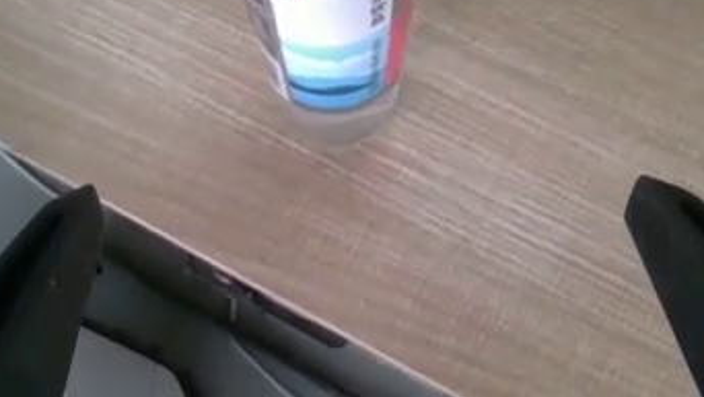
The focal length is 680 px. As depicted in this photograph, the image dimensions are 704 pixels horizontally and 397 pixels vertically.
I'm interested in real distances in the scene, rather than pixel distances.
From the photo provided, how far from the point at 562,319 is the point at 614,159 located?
0.08 m

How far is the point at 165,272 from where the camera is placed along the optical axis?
3.361ft

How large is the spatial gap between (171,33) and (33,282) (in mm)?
258

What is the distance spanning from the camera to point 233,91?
1.056ft

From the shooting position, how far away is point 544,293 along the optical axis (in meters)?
0.30

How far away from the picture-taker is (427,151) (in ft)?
1.04

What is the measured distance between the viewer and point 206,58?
326 millimetres

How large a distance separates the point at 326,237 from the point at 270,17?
123mm

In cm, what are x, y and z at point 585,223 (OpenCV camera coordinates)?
(10.5, 1.1, 31.0)

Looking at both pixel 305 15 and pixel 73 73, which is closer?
pixel 305 15

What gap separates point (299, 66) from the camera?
23.2 cm

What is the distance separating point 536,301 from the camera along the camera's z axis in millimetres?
301

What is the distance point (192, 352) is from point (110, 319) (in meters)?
0.14

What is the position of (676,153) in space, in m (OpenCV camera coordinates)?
(0.148, -0.020, 0.320)

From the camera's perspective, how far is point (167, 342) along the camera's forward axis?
997mm

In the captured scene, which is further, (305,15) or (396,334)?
(396,334)

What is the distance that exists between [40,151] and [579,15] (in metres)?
0.27

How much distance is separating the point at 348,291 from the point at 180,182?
93 millimetres

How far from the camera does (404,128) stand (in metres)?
0.32

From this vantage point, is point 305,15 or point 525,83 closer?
point 305,15

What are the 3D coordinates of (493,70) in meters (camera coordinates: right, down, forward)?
(0.066, -0.060, 0.327)
